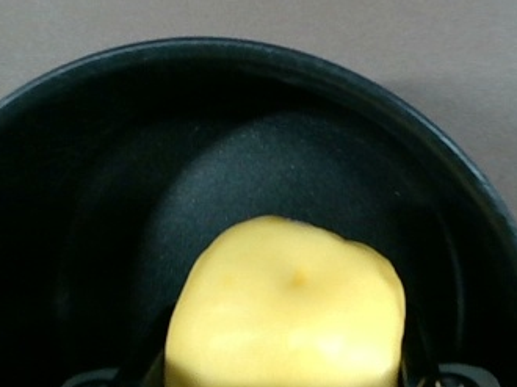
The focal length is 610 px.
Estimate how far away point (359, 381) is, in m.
0.106
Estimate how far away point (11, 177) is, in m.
0.133
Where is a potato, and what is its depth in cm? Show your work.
Position in the image: (285, 328)
Opposite edges: (167, 348), (398, 359)
Apparent span = √((398 − 167)² + (359 − 348)²) = 231 px
Actual span ≈ 4.3 cm
Depth = focal length × actual span ÷ apparent span = 610 × 4.3 ÷ 231 = 11.4 cm
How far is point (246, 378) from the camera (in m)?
0.106
